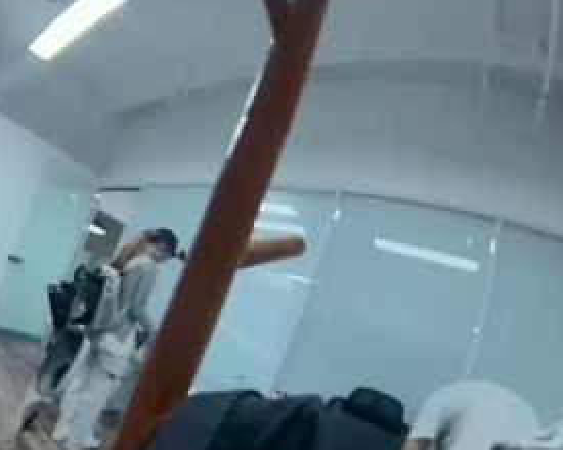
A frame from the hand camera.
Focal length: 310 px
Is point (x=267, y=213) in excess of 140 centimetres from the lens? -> Yes
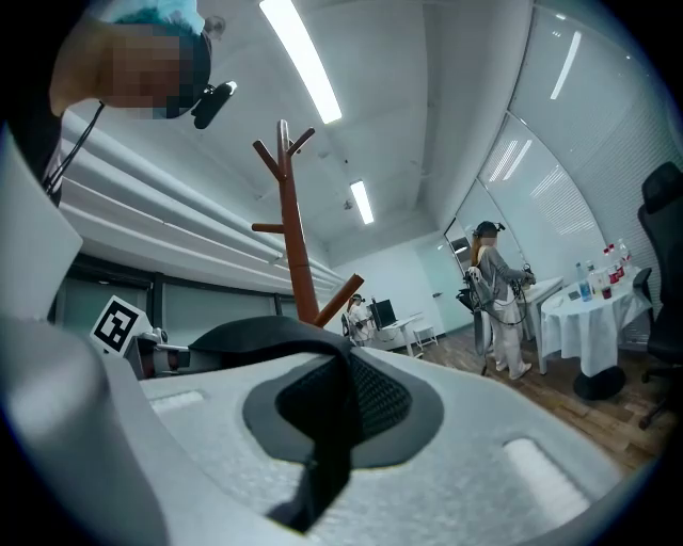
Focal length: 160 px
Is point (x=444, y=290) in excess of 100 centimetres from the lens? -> Yes
